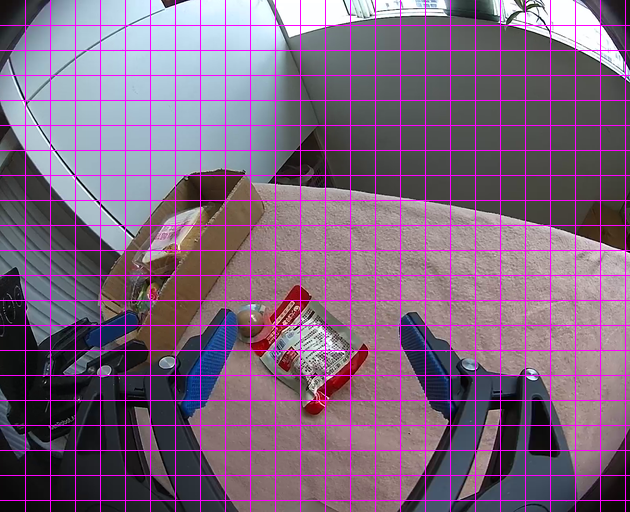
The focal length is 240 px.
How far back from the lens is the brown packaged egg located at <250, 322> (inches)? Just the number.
8.5
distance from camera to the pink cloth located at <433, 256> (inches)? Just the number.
8.2
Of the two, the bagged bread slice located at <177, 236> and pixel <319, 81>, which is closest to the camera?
bagged bread slice located at <177, 236>
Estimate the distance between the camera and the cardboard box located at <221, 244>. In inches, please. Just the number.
10.6
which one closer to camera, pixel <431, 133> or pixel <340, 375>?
pixel <340, 375>
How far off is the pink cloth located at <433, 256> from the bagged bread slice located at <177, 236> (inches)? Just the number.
11.6
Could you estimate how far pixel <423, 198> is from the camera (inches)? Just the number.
30.8
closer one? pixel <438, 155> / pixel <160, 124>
pixel <160, 124>
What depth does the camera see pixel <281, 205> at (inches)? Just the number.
12.5
